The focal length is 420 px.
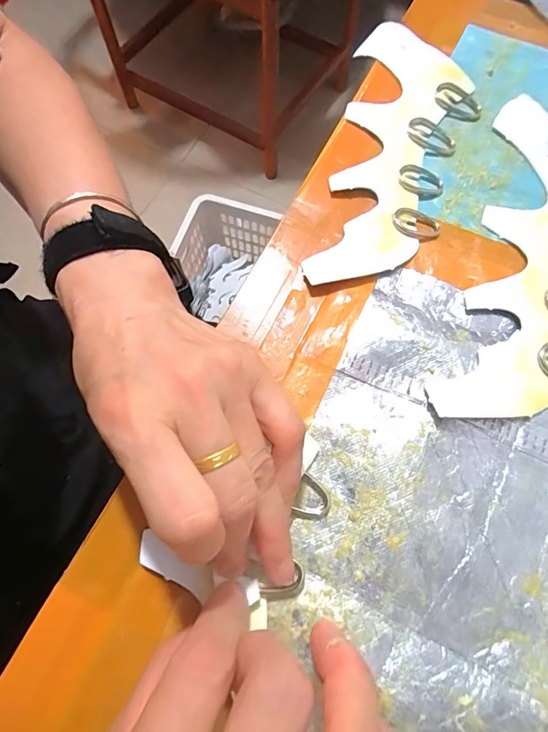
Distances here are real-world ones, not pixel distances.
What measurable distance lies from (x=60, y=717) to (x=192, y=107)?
136.2 cm

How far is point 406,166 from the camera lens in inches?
10.04

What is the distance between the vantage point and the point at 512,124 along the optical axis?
10.58 inches

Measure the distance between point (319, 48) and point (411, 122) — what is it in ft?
4.763

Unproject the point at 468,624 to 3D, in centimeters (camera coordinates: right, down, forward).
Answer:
(8.4, 11.0, 18.3)

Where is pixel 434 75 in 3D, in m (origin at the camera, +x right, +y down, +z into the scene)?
(0.112, -0.202, 0.282)

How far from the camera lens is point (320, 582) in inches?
7.44

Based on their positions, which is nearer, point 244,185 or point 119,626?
point 119,626

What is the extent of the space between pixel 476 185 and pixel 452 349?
117mm

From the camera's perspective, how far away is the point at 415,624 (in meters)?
0.184

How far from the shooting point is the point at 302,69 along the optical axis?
149.5cm

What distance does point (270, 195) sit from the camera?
1.247 meters

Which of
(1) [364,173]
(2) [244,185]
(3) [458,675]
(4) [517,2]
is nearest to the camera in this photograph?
(3) [458,675]

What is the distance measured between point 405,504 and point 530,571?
0.061 meters

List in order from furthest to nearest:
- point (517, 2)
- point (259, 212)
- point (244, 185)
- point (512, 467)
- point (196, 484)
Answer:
point (244, 185) → point (259, 212) → point (517, 2) → point (512, 467) → point (196, 484)

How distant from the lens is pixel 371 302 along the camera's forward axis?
231 mm

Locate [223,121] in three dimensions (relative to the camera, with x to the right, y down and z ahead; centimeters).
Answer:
(-14.0, -69.6, 117.0)

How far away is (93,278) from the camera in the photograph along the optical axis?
0.672 ft

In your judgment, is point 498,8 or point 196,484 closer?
point 196,484

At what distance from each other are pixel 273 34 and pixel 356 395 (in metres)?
0.922

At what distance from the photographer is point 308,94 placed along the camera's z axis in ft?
5.108

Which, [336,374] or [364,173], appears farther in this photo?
[364,173]

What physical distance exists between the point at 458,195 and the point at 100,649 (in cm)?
30.2
